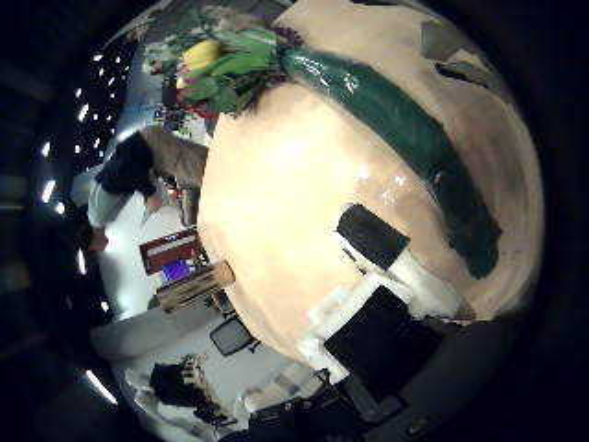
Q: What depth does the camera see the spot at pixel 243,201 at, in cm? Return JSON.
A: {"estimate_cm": 28.7}
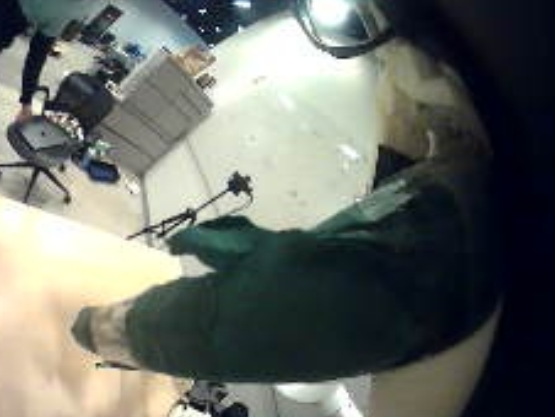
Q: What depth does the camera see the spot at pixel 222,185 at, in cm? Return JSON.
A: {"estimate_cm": 157.4}
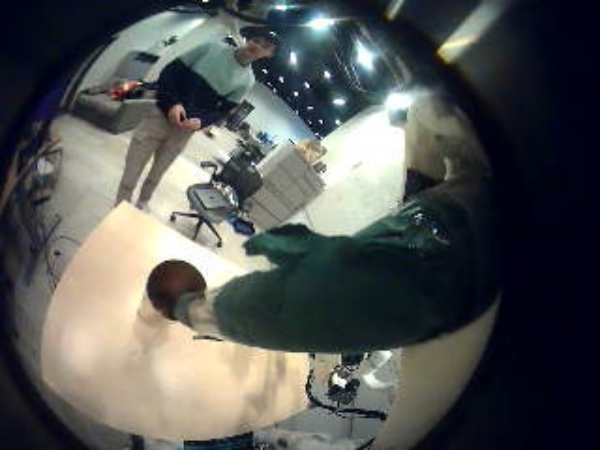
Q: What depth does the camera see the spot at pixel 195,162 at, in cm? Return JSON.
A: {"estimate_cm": 227.2}
